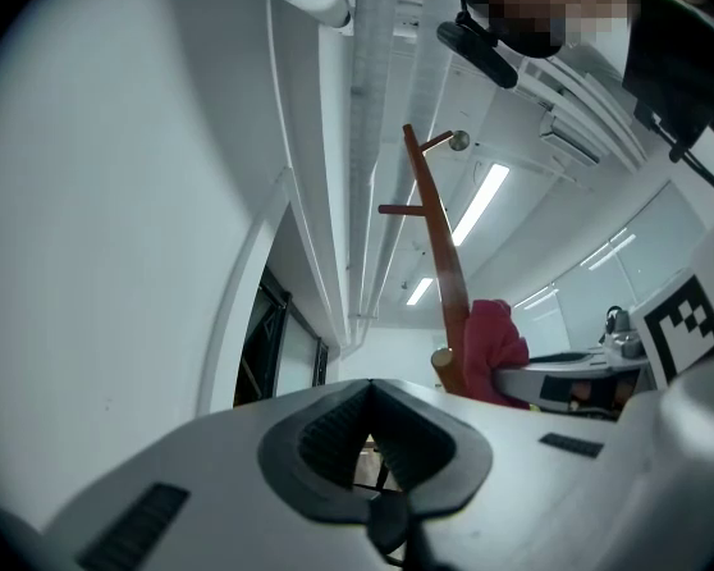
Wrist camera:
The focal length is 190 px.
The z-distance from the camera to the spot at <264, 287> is 1111 mm.
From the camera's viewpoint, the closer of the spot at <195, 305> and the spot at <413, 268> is the spot at <195, 305>.
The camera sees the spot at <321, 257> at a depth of 1445 mm.
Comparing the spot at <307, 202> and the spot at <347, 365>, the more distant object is the spot at <347, 365>.
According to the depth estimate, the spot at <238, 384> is 1034 mm from the camera.
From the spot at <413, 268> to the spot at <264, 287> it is 3033 mm.
